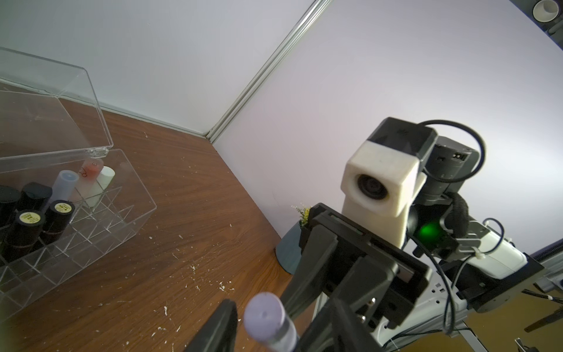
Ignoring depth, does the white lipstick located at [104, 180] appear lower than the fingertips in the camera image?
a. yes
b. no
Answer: b.
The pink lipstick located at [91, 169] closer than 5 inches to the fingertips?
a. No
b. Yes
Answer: a.
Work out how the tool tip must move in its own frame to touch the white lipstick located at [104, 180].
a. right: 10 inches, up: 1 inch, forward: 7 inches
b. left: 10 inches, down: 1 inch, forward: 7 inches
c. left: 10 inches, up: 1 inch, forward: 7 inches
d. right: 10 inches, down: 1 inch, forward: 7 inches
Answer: b.
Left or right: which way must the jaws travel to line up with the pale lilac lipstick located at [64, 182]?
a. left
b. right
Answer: a.
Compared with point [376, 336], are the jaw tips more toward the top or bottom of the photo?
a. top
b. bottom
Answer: a.
